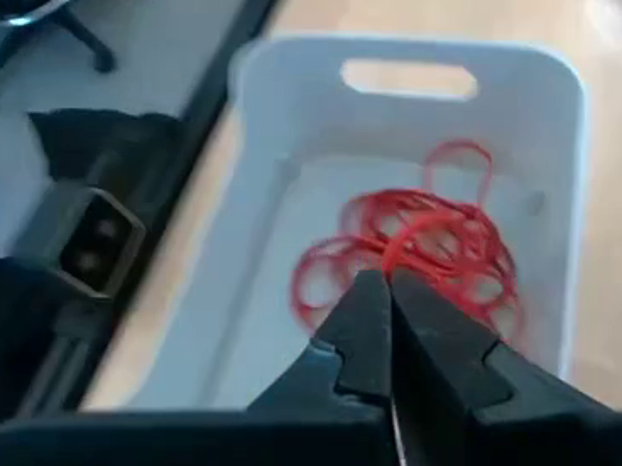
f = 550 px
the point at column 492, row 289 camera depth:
241 millimetres
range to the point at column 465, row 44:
207 millimetres
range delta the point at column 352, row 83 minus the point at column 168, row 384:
36 millimetres
